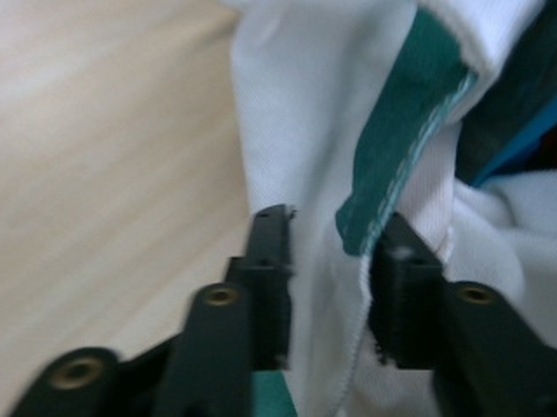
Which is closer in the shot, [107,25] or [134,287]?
[134,287]

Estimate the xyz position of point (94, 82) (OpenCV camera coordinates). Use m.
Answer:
(-0.085, -0.058, 0.177)

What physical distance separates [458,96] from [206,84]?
0.440 ft

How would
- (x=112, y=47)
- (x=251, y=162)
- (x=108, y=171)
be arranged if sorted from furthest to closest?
1. (x=112, y=47)
2. (x=108, y=171)
3. (x=251, y=162)

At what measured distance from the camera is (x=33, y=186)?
0.517 ft

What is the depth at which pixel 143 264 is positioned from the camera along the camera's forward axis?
14.8 cm

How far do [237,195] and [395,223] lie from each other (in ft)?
0.28

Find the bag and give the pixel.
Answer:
(300,105)

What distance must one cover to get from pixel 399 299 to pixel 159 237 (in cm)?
10.7

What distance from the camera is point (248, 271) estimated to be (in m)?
0.08

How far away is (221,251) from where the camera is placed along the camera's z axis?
0.495 feet

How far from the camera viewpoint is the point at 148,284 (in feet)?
0.48

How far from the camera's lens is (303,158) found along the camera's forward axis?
0.13m

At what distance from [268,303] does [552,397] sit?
0.157 ft

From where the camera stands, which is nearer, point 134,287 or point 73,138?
point 134,287

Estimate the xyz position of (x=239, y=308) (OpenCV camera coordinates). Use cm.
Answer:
(-0.7, 1.7, 6.6)

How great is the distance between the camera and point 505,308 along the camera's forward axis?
0.206 ft

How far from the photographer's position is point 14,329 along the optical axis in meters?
0.14
